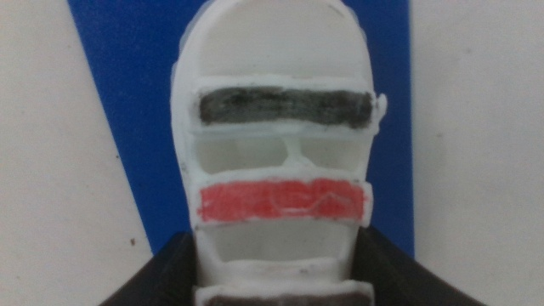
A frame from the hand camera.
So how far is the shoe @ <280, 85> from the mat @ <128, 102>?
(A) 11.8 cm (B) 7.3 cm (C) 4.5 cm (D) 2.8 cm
B
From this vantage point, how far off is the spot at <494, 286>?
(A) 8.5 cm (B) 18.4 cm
B
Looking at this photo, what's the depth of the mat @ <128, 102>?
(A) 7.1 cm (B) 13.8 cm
B
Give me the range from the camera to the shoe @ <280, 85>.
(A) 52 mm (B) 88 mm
B
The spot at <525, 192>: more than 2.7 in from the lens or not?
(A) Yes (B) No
A
